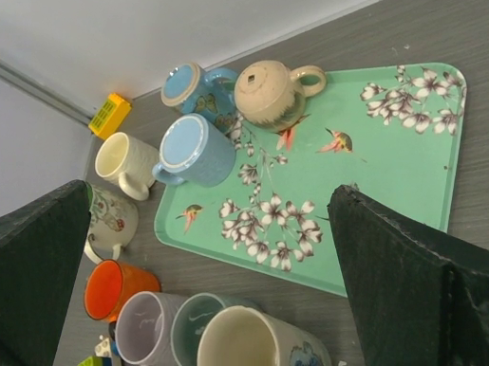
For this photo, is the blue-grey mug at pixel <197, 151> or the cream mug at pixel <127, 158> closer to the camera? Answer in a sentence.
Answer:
Between the blue-grey mug at pixel <197, 151> and the cream mug at pixel <127, 158>, the one closer to the camera is the blue-grey mug.
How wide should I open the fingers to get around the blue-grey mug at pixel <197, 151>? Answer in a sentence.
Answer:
Measured across, the blue-grey mug at pixel <197, 151> comes to 4.8 inches.
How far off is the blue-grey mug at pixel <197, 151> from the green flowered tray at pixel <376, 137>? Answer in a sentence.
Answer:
From the green flowered tray at pixel <376, 137> to the blue-grey mug at pixel <197, 151> it is 9.9 inches.
